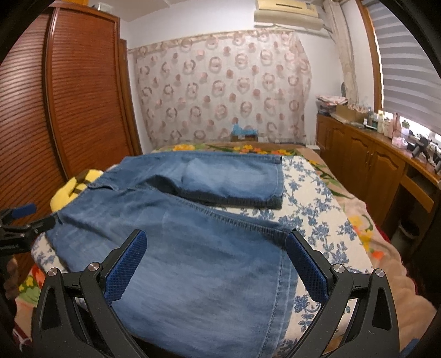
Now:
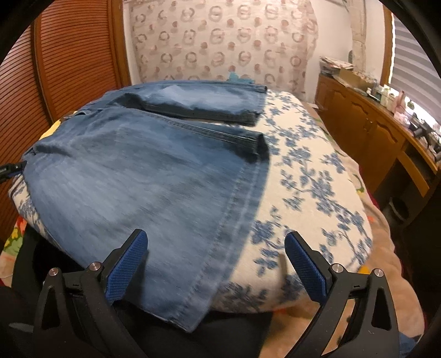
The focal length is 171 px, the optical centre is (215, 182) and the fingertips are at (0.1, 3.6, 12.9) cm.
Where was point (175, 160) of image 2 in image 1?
[226, 256]
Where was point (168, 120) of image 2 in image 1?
[207, 211]
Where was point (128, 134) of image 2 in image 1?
[174, 228]
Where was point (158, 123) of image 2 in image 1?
[199, 216]
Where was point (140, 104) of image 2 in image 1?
[174, 189]
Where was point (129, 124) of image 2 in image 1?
[171, 216]
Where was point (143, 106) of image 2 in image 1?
[177, 192]
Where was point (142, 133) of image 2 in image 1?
[190, 230]
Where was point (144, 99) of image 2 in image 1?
[178, 185]
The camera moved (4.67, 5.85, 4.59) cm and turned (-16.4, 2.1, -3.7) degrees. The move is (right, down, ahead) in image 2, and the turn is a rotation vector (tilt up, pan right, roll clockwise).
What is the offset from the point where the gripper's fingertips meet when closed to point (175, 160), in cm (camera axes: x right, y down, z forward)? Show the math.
In image 1: (226, 256)
Lens distortion: too large to triangulate
Estimated depth ≈ 18.2 cm
Right of the camera ≈ -4.5 cm
Down from the camera ≈ -2.4 cm
From the fingertips = (right, down, depth) − fingertips = (-4.5, -2.4, 18.2) − (0.1, 3.6, 12.9) = (-4.6, -6.0, 5.3) cm
Would the fingertips close on that exact spot? no
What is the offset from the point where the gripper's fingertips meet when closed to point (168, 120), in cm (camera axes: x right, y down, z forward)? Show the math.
In image 1: (207, 211)
Lens distortion: too large to triangulate
Estimated depth ≈ 23.3 cm
Right of the camera ≈ -7.0 cm
Down from the camera ≈ -9.2 cm
From the fingertips = (right, down, depth) − fingertips = (-7.0, -9.2, 23.3) − (0.1, 3.6, 12.9) = (-7.1, -12.8, 10.4) cm
Would the fingertips close on that exact spot? no
